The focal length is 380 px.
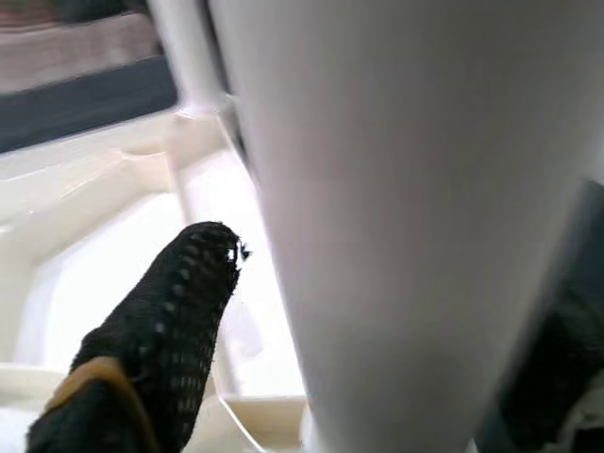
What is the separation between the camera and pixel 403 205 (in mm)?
44

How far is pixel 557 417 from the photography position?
0.199 feet

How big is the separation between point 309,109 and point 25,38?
3.554 ft

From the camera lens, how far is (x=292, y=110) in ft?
0.139

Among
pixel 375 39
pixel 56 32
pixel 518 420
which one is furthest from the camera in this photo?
pixel 56 32

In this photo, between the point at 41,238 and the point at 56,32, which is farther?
the point at 56,32

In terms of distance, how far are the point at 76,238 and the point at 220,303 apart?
21.1 cm

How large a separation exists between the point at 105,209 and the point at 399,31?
261mm

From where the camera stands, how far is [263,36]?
1.56 inches

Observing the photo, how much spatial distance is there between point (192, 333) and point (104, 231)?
0.700 feet

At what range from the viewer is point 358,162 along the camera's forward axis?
0.043m

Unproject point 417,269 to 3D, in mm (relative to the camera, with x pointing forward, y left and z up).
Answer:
(49, -14, -6)

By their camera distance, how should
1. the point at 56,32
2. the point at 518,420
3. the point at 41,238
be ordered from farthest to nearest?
the point at 56,32 > the point at 41,238 > the point at 518,420

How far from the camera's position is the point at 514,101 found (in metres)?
0.039

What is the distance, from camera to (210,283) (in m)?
0.078

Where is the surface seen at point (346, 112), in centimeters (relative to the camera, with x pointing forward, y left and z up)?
(4.0, -0.4, 1.2)

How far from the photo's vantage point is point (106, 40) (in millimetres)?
854

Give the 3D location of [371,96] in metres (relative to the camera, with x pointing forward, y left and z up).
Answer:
(0.039, -0.007, 0.013)

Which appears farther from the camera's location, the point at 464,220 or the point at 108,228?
the point at 108,228

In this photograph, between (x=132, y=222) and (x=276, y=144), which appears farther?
(x=132, y=222)

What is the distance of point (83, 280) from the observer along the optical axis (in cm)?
22.4

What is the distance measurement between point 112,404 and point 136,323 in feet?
0.039
